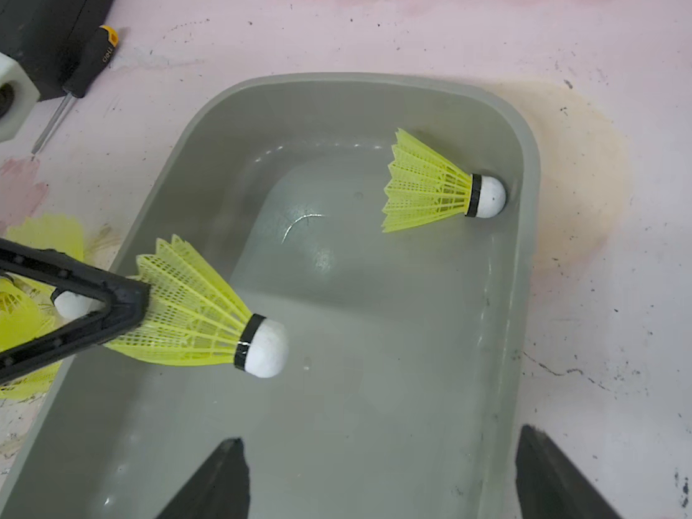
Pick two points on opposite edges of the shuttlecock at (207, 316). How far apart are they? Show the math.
True span ≈ 6.6 cm
Opposite edges: (150, 295), (287, 345)
Span in the image = sqrt((287 - 150)^2 + (345 - 295)^2) = 146 px
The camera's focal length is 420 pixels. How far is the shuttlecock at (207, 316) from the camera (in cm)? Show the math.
Depth = focal length * true span / span in the image = 420 * 6.6 / 146 = 19.0 cm
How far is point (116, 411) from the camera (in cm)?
28.0
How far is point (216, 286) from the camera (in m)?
0.21
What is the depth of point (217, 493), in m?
0.08
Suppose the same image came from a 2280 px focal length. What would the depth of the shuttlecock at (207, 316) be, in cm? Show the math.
Depth = focal length * true span / span in the image = 2280 * 6.6 / 146 = 103.1 cm
